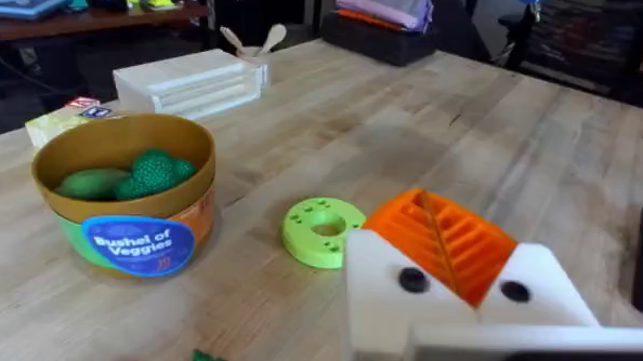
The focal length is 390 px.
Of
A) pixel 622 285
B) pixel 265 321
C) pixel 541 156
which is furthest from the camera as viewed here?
pixel 541 156

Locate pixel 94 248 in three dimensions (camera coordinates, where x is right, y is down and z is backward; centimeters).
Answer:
(-17.6, 5.3, -30.8)

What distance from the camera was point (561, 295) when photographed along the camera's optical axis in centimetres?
10.8

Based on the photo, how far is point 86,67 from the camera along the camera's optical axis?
8.849ft

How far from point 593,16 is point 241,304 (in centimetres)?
169.7

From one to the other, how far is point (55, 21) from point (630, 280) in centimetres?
168.5

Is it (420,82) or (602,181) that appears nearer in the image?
(602,181)

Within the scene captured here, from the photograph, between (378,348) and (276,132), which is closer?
(378,348)

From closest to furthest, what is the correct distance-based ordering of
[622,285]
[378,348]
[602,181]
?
[378,348] → [622,285] → [602,181]

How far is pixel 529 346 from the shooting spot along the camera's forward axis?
0.268 ft

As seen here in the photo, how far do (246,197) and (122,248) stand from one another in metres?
0.168

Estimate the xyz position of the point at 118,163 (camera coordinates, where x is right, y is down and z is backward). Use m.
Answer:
(-0.205, -0.017, -0.401)

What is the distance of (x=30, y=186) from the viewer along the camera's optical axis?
44.8cm

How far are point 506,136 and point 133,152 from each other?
0.544 m

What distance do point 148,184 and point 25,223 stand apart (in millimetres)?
192

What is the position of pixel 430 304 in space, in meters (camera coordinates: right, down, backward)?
(0.030, 0.034, -0.106)

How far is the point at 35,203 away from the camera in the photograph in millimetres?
425

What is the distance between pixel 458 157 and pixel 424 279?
489 millimetres

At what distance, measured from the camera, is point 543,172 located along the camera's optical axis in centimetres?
55.3

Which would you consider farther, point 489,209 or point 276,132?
point 276,132

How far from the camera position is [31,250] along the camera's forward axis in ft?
1.218

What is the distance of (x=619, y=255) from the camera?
0.423m

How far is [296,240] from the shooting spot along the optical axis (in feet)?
1.234
